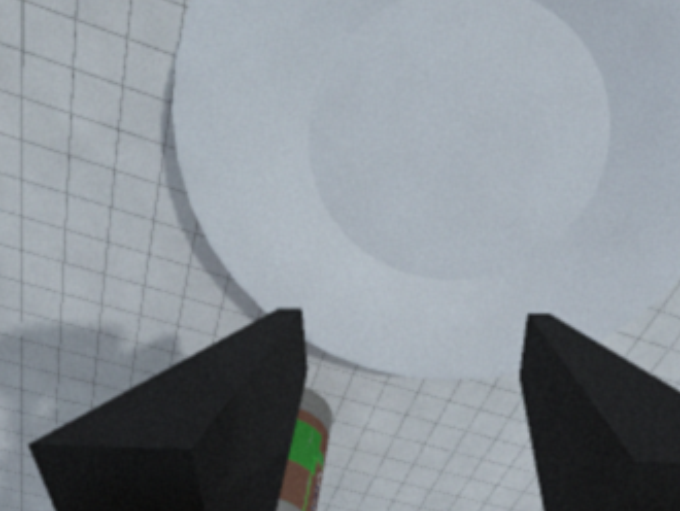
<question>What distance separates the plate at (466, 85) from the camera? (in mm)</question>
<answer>179 mm.</answer>
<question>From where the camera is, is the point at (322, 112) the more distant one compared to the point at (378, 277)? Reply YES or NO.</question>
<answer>NO</answer>
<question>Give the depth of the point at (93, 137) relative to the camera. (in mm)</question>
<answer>About 218 mm from the camera.</answer>
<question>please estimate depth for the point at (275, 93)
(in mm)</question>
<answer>That's 187 mm.</answer>
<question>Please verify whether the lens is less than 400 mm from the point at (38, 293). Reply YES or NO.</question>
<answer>YES</answer>
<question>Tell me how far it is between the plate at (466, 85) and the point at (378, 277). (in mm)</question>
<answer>About 94 mm, straight-line.</answer>
